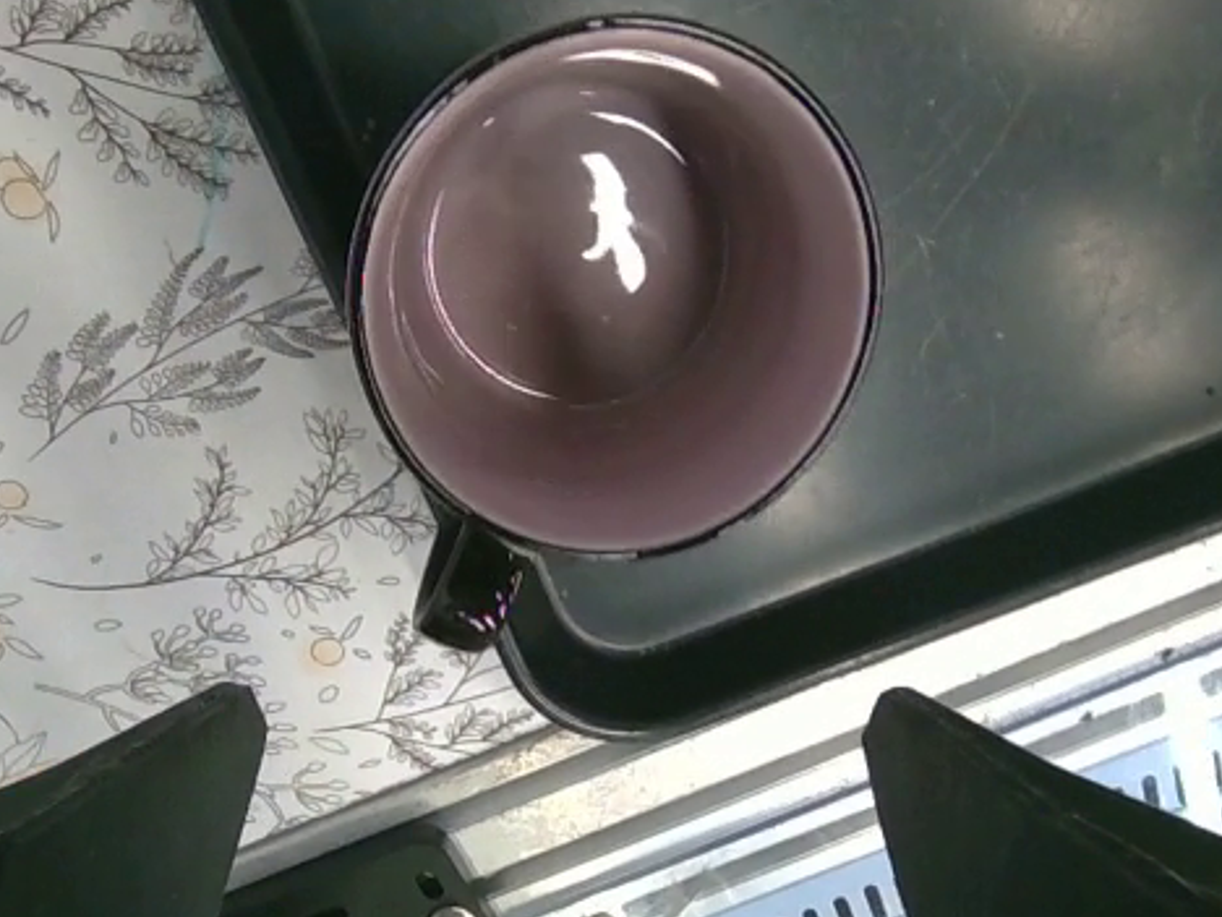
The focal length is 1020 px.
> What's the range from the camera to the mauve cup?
The depth is 0.246 m.
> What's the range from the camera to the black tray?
The depth is 0.250 m.
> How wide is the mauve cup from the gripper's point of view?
Just about 0.089 m.
